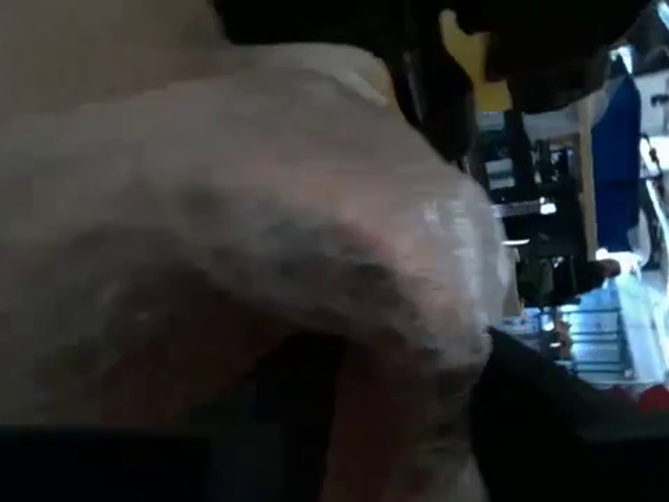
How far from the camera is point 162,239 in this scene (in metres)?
0.081

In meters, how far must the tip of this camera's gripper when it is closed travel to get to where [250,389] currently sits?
0.050

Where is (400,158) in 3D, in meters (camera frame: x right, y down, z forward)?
(0.014, -0.019, 0.093)

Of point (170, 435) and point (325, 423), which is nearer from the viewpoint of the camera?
point (170, 435)

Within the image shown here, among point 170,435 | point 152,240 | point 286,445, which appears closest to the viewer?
point 170,435

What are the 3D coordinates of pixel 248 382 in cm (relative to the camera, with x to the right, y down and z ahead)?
(-1.3, 2.0, 6.8)

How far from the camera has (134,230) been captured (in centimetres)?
8.1

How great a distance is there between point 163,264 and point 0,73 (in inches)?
2.98

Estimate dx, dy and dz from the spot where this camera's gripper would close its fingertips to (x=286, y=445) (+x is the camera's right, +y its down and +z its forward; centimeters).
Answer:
(-2.0, 0.6, -5.1)

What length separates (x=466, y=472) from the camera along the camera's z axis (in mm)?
87

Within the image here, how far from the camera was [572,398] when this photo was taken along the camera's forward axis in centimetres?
6.3

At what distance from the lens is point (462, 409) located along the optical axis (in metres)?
0.082

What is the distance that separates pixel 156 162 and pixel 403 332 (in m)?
0.054

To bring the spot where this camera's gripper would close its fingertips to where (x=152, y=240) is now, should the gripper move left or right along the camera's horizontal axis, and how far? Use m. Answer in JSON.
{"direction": "left", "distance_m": 0.046}

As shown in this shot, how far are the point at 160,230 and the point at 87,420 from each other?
5.0 centimetres

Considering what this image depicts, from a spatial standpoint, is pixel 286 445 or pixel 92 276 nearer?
pixel 286 445

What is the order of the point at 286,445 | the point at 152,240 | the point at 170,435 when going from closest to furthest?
the point at 170,435
the point at 286,445
the point at 152,240

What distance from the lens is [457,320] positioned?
7.9cm

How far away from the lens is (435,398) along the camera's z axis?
0.082m

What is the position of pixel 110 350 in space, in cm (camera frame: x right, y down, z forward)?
(-4.4, 2.0, 9.0)

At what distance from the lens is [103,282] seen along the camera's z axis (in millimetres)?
84

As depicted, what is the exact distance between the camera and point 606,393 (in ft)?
0.212

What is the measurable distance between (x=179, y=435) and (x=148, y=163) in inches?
2.38
